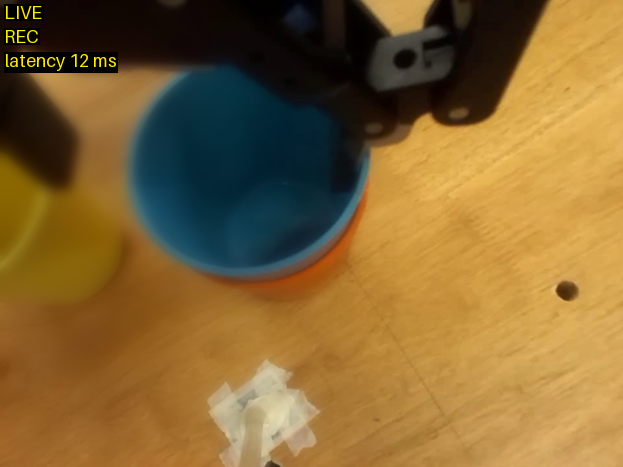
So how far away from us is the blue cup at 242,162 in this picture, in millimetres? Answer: 217
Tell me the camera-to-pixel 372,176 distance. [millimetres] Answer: 260
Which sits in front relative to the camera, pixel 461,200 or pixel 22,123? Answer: pixel 22,123
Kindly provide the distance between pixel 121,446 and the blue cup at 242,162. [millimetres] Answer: 150
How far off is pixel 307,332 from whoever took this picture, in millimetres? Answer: 238
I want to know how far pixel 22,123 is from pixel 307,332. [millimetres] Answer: 156
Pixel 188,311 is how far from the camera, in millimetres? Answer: 247
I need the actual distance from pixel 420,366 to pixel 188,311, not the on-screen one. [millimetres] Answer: 119
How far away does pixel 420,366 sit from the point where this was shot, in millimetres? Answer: 228
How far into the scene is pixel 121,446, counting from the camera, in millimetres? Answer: 230
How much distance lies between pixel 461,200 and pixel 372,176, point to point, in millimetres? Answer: 48
